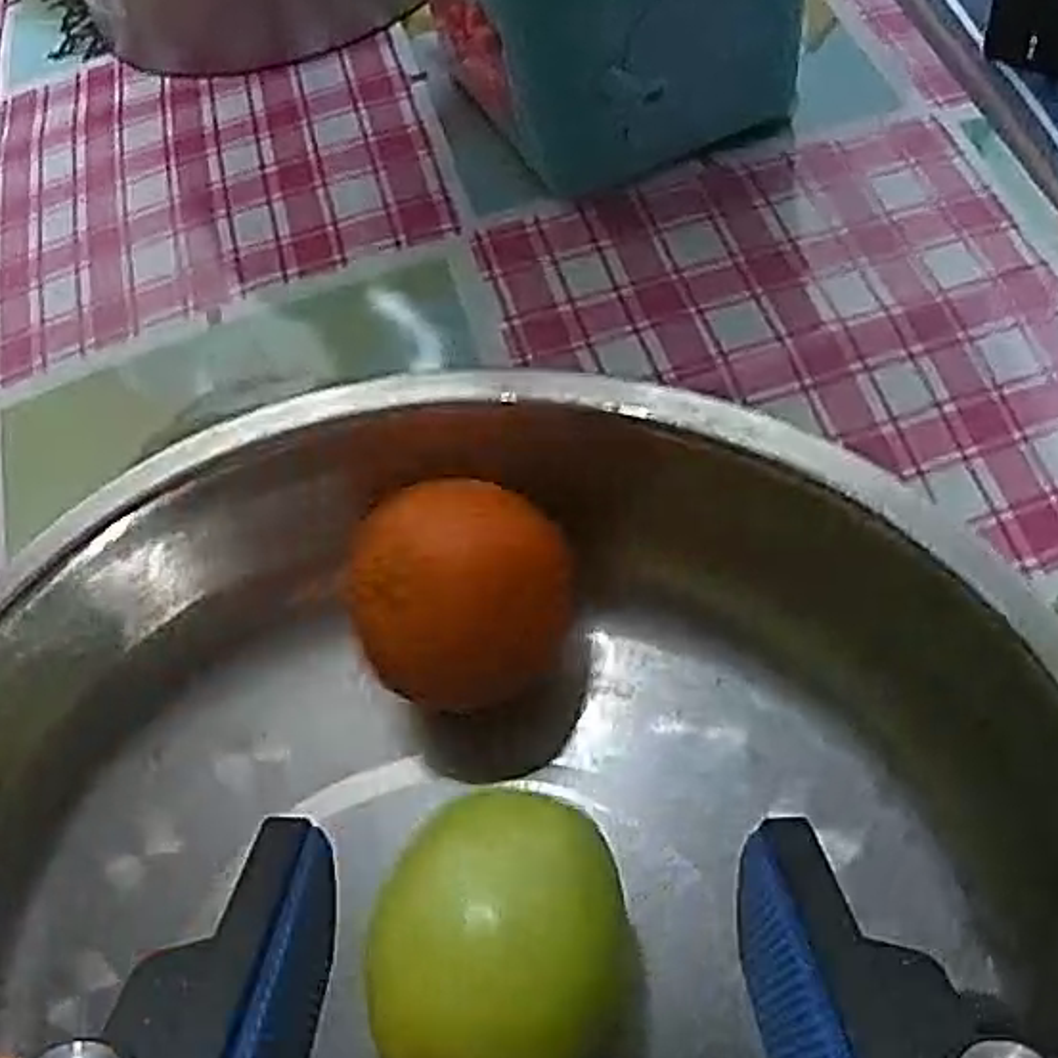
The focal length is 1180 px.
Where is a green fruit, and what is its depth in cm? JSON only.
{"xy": [494, 957], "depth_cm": 15.7}
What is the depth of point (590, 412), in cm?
19.9
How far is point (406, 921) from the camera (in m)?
0.164
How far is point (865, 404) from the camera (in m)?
0.231
